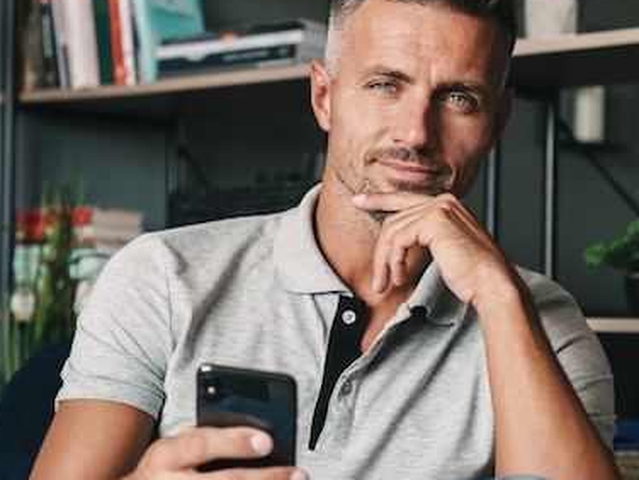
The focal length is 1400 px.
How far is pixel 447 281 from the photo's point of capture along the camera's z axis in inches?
61.2

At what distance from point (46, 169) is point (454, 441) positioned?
1.89 metres

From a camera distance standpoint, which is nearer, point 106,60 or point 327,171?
point 327,171

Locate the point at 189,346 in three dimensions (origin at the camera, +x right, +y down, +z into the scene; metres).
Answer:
(-0.14, 0.12, 1.54)

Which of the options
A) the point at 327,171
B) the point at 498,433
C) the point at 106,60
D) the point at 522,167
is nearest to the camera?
the point at 498,433

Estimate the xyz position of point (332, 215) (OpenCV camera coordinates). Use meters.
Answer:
(0.02, -0.03, 1.72)

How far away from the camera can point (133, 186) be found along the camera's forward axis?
3.36 m

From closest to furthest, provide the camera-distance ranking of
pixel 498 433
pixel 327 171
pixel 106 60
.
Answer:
pixel 498 433 → pixel 327 171 → pixel 106 60

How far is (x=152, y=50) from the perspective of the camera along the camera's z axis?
118 inches

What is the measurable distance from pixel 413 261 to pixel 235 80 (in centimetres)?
122

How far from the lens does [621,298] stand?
407 cm

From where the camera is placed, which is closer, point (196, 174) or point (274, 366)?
point (274, 366)

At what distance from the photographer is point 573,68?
264cm

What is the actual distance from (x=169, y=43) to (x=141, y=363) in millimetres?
1534

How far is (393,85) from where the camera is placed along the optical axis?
5.45 feet

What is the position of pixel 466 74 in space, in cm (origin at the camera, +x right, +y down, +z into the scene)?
(17, -19, 166)

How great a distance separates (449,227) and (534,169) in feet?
8.71

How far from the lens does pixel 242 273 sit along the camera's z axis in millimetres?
1645

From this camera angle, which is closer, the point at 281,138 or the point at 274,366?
the point at 274,366

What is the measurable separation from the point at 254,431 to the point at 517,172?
10.1 feet

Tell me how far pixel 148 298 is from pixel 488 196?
1321mm

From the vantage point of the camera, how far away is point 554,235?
2806mm

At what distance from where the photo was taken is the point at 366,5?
5.59 ft
